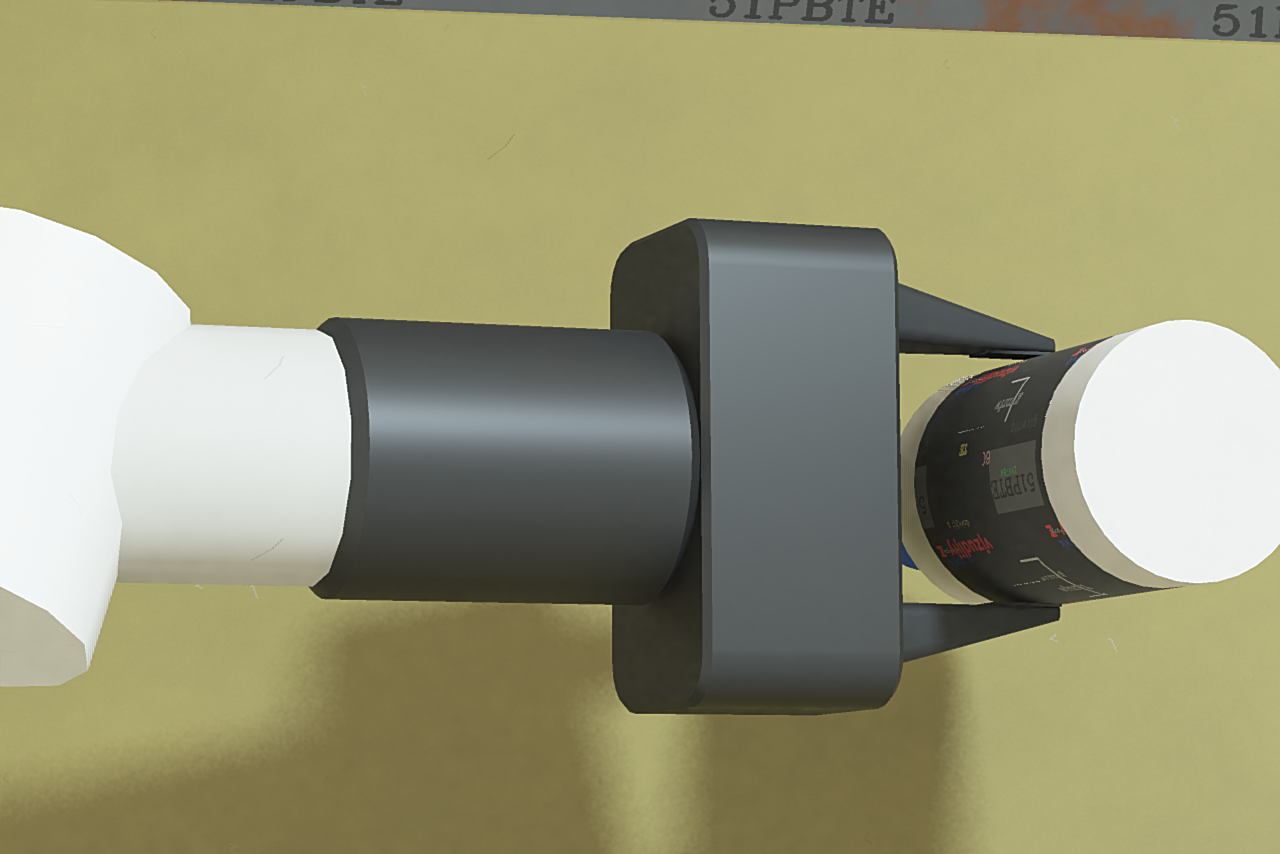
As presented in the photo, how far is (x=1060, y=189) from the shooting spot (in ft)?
3.41

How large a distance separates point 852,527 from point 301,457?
0.390ft

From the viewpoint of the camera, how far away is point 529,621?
1.00 meters

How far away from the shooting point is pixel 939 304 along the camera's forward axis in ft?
2.88

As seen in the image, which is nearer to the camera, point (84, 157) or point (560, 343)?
point (560, 343)

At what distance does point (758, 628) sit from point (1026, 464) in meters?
0.07

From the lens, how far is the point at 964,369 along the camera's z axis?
101.9 cm

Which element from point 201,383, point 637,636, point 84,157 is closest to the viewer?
point 201,383

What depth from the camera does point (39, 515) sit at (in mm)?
776

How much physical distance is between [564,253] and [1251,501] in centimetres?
26.4

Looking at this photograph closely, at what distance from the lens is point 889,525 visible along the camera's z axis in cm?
84.7

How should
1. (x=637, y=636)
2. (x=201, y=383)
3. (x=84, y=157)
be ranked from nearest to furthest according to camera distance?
(x=201, y=383) < (x=637, y=636) < (x=84, y=157)

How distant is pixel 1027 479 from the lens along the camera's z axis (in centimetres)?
84.3

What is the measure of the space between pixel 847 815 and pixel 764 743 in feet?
0.09

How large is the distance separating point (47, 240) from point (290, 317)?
260mm

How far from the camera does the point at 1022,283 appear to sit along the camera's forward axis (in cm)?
102.8

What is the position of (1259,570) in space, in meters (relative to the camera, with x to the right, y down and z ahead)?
(0.151, 0.035, 0.986)

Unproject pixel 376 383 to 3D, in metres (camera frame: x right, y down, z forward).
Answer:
(-0.053, -0.009, 0.813)

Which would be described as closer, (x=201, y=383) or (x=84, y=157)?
(x=201, y=383)

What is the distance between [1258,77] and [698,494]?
0.28 metres

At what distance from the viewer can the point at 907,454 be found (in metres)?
0.90

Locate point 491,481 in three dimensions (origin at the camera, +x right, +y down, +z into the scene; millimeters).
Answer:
(-30, 11, 817)

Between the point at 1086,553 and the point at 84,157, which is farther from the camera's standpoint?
the point at 84,157
